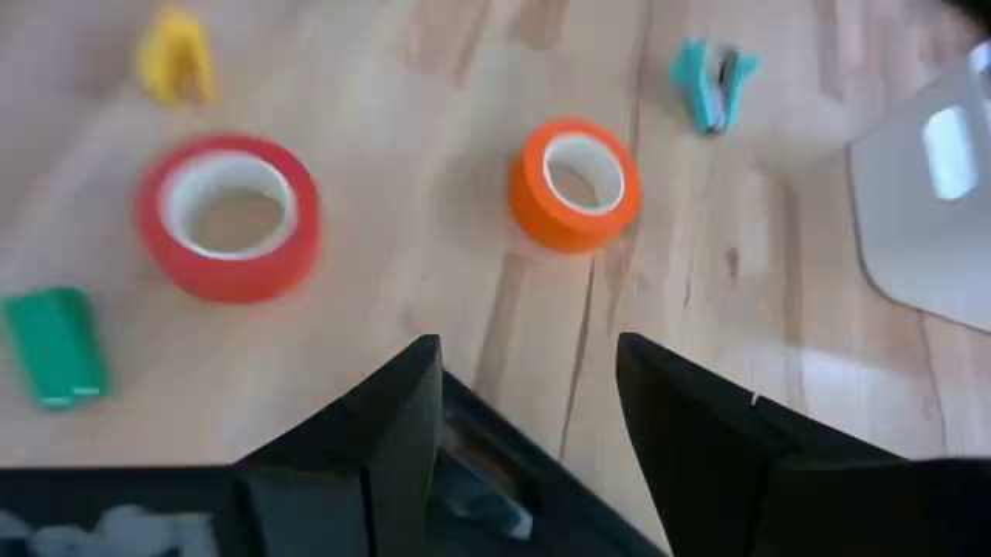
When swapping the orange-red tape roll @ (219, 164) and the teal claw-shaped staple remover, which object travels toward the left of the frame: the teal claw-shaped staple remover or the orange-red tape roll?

the teal claw-shaped staple remover

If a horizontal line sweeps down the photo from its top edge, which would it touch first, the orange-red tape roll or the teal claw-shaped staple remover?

the teal claw-shaped staple remover

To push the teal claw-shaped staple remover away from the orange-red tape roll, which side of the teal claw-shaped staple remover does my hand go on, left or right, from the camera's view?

left

